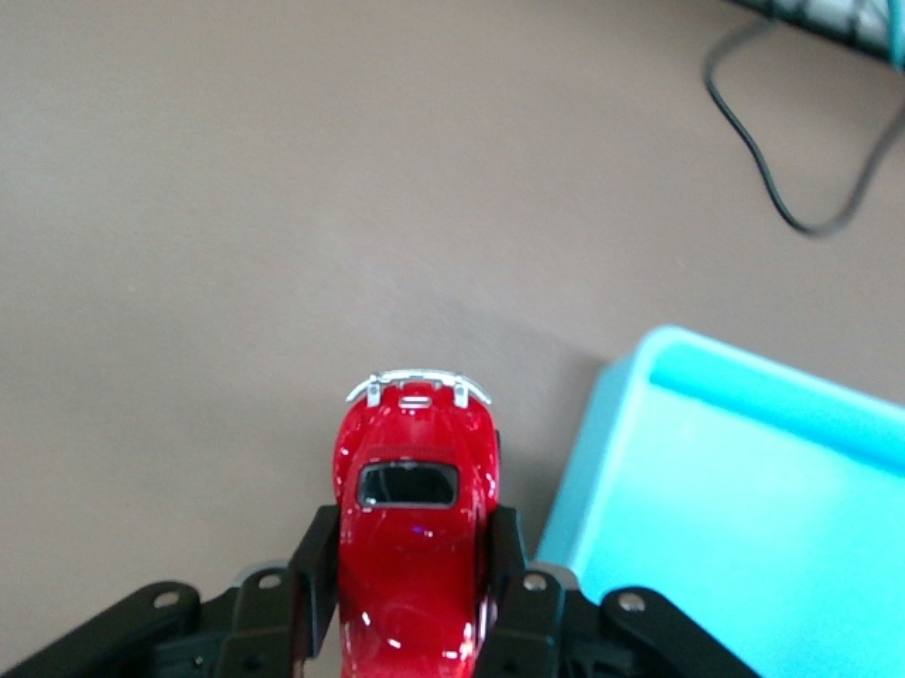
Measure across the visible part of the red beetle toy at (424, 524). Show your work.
Physical span ≈ 3.5 cm
Edges: (341, 524), (487, 524)
Span in pixels = 487 - 341 = 146 px
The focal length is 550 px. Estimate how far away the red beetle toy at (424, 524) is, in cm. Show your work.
Depth = focal length · physical span / span in pixels = 550 · 3.5 / 146 = 13.2 cm
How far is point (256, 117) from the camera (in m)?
0.34
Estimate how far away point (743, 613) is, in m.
0.31
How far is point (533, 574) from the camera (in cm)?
11.8
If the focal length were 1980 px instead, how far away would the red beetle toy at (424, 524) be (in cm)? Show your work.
Depth = focal length · physical span / span in pixels = 1980 · 3.5 / 146 = 47.5 cm
